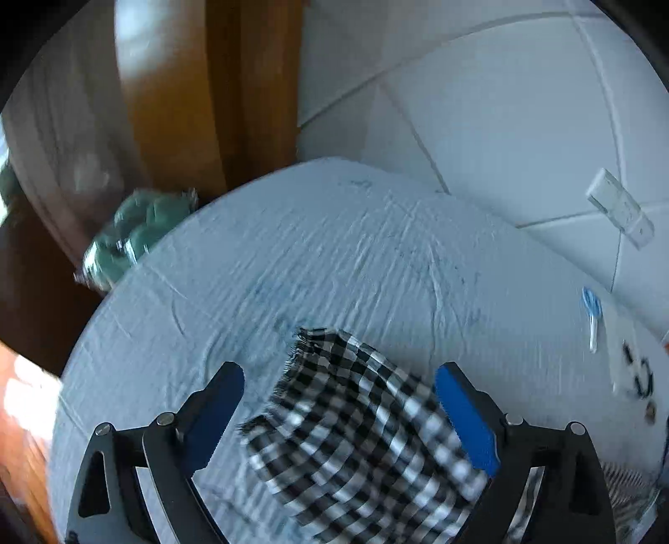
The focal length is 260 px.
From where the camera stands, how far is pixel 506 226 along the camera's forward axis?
366mm

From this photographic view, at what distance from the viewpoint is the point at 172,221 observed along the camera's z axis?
0.451 meters

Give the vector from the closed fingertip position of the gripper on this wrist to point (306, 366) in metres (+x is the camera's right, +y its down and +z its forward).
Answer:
(-0.024, 0.031, 0.074)

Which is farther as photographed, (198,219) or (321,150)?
(321,150)

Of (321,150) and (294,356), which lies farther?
(321,150)

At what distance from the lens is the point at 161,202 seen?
1.517 feet

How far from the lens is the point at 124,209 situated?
0.458 metres

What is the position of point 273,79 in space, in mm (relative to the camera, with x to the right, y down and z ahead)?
(-119, -395, 362)

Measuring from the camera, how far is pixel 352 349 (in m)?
0.206

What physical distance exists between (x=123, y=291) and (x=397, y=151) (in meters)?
0.553

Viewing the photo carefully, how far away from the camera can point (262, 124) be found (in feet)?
1.460

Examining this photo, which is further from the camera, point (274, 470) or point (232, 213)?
point (232, 213)

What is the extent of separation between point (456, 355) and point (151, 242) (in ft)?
1.800

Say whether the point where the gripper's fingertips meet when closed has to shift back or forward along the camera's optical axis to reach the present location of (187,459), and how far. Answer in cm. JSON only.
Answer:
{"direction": "back", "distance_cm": 7.5}

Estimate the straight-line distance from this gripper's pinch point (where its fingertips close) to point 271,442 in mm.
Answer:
99

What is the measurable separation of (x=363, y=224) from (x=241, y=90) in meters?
0.394

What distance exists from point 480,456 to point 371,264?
0.237 meters

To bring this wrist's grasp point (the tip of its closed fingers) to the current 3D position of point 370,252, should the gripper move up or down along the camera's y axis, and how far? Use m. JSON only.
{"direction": "up", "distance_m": 0.074}

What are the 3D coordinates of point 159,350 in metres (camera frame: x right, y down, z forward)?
(-0.171, 0.062, 0.203)

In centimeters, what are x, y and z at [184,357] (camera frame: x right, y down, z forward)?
(-14.1, 6.6, 20.4)

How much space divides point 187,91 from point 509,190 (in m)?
0.706

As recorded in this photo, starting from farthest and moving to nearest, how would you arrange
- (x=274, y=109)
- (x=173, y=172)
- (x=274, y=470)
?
(x=173, y=172) > (x=274, y=109) > (x=274, y=470)

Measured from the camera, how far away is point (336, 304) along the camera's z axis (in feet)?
0.833

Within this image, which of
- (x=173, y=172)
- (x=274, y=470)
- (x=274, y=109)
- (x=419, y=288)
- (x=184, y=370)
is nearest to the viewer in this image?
(x=274, y=470)

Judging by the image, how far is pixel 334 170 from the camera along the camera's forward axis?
37.9 centimetres

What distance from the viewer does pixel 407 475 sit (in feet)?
0.507

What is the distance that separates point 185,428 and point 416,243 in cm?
30.5
